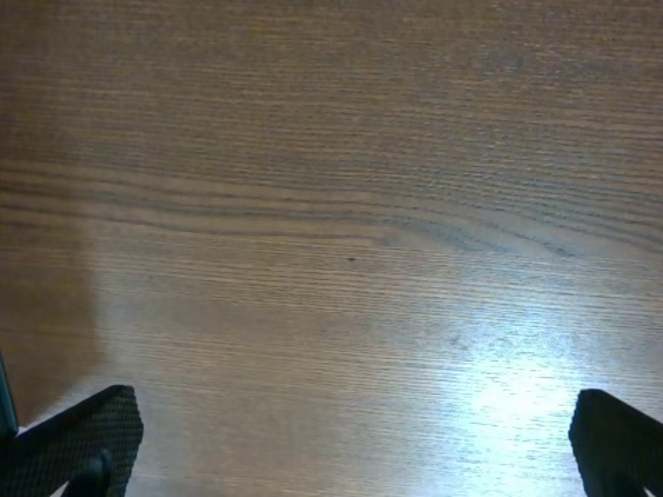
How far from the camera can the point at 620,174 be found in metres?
0.212

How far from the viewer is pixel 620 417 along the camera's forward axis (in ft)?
0.249

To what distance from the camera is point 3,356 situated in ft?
0.938

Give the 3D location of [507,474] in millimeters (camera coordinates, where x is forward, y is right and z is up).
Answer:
(278, 112, -144)

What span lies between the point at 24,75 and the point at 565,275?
0.293 metres

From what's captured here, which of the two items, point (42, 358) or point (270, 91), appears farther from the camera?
point (42, 358)

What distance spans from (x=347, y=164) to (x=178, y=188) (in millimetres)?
89

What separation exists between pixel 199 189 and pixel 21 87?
99mm

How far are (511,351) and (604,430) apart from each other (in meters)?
0.178

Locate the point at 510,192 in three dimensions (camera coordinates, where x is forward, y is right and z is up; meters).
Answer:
(0.220, 0.090, 0.028)

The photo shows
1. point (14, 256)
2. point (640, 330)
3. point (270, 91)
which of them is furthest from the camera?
point (14, 256)

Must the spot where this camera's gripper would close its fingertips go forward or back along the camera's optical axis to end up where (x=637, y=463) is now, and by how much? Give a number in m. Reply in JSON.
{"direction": "back", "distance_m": 0.024}

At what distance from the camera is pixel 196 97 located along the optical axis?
0.221 meters

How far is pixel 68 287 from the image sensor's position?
10.41 inches

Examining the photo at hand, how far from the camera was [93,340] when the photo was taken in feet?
0.902

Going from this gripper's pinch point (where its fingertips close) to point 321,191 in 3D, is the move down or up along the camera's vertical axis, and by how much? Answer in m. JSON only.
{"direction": "up", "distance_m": 0.064}

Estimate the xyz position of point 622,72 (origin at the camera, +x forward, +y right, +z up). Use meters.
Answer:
(0.197, 0.134, 0.081)

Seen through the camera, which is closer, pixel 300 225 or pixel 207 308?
pixel 300 225

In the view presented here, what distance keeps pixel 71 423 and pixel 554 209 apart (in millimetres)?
218

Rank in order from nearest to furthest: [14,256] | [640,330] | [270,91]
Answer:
[270,91], [640,330], [14,256]

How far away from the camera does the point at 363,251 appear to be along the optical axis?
0.239 meters

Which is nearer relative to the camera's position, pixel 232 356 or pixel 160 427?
pixel 232 356

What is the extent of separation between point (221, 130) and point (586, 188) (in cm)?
18.4

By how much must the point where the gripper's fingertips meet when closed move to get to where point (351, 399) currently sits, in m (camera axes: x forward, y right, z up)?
(0.176, 0.008, -0.057)

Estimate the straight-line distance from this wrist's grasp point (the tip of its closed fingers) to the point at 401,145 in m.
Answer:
0.153

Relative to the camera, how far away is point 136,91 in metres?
0.224

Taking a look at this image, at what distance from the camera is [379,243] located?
9.30 inches
